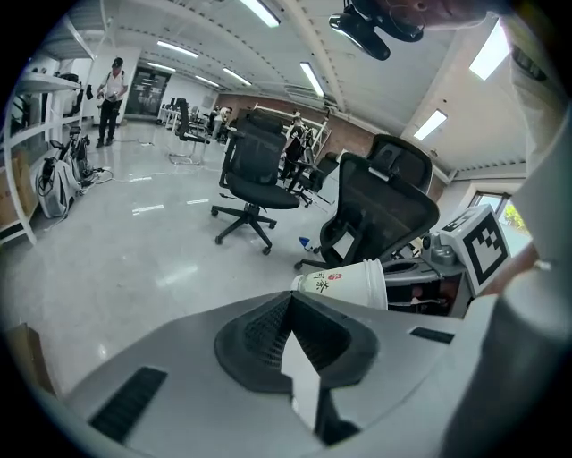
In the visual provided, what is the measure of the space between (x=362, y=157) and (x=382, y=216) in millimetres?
274

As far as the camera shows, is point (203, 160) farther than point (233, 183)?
Yes

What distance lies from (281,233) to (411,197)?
3.962 ft

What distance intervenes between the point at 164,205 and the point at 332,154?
278.1 centimetres

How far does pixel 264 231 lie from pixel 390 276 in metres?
1.273

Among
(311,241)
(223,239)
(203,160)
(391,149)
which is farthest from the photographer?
(203,160)

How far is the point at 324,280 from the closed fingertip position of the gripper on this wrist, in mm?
39

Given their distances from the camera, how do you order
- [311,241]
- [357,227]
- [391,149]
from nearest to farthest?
[391,149] → [357,227] → [311,241]

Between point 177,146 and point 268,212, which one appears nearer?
point 268,212

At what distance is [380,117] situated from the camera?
2.709 meters

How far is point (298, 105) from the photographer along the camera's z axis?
393.5 centimetres

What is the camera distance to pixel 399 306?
0.104 m

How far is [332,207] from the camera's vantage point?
3.727 m

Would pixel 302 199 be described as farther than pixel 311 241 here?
Yes

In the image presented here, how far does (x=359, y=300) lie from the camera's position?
0.102 metres

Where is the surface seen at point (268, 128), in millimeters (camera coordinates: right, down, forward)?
(-189, -967, 1143)

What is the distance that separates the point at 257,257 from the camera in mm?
1021

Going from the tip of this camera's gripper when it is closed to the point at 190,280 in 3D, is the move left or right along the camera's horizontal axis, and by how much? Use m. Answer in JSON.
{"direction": "left", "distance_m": 0.552}

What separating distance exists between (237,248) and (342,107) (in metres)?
4.887

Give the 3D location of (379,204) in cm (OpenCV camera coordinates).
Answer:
(40.6, -9.9, 52.7)

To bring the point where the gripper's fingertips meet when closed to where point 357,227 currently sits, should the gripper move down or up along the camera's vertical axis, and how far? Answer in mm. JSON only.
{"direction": "up", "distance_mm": 48}

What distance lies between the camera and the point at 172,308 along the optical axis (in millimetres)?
472

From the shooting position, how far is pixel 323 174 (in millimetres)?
2366

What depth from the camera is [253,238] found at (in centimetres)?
117.4

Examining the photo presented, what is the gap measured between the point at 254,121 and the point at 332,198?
3.281 meters

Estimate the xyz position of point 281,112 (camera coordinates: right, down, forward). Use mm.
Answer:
(-209, -4065, 3926)

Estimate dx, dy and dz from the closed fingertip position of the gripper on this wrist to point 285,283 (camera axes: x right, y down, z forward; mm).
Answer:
(-25, 356, 822)
